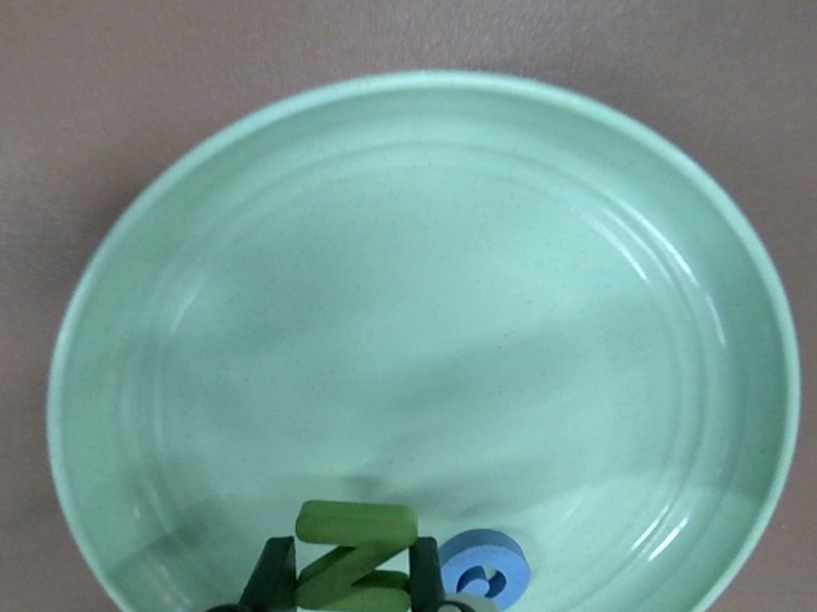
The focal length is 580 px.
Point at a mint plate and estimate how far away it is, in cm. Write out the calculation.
Pixel: (207, 239)
Edge pixels: (56, 340), (799, 379)
Apparent size = sqrt((799 - 56)**2 + (379 - 340)**2) = 744 px
Real size ~ 18.5 cm
Distance = focal length * real size / apparent size = 580 * 18.5 / 744 = 14.4 cm
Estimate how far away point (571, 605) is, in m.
0.197
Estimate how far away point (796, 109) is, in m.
0.147
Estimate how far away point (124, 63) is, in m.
0.139
